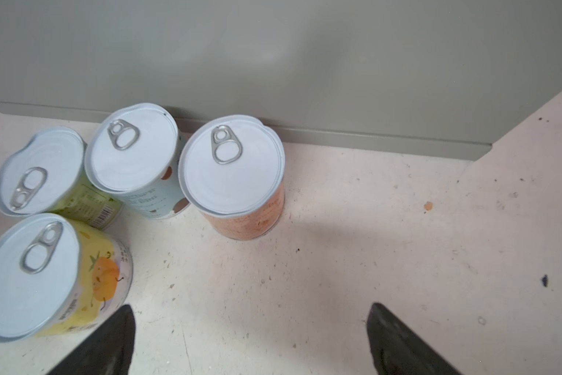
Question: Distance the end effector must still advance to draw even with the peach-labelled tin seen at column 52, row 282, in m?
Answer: 0.051 meters from the fingertips.

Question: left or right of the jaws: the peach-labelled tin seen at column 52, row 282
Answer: Left, that's it.

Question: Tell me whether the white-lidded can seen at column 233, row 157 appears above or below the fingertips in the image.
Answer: The white-lidded can seen at column 233, row 157 appears above the fingertips in the image.

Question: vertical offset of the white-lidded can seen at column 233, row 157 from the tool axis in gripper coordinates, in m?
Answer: Shift 0.021 meters up.

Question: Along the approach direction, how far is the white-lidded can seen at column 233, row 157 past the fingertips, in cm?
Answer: About 10.0 centimeters along the axis.

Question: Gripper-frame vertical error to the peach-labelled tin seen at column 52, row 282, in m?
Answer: The gripper should go 0.039 meters down.

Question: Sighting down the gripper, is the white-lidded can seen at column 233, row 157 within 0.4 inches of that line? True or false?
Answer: false

